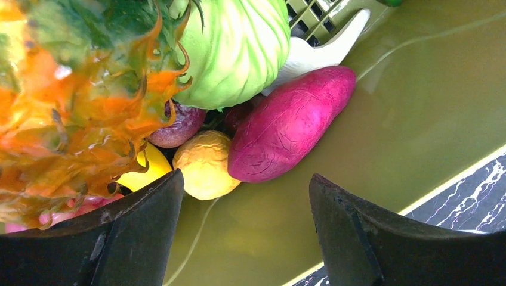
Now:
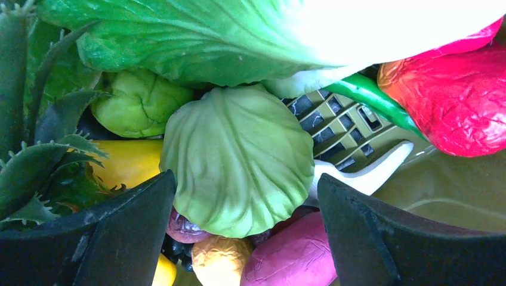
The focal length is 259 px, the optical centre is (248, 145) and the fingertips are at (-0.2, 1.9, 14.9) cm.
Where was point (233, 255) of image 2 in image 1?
[218, 146]
